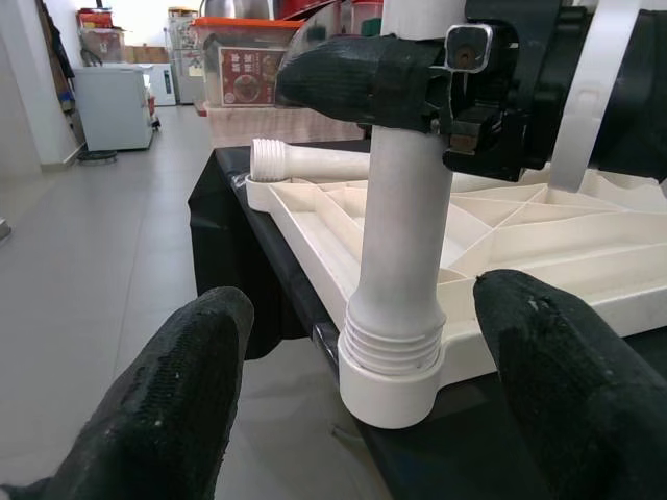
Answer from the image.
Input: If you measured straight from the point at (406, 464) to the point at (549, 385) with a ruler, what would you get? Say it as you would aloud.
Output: Sixteen centimetres.
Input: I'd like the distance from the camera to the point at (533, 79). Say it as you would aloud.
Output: Twelve centimetres.
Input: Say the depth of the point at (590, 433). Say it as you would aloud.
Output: Six centimetres.
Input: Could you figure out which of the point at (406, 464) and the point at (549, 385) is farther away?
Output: The point at (406, 464).
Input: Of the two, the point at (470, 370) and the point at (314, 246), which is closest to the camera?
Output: The point at (470, 370).
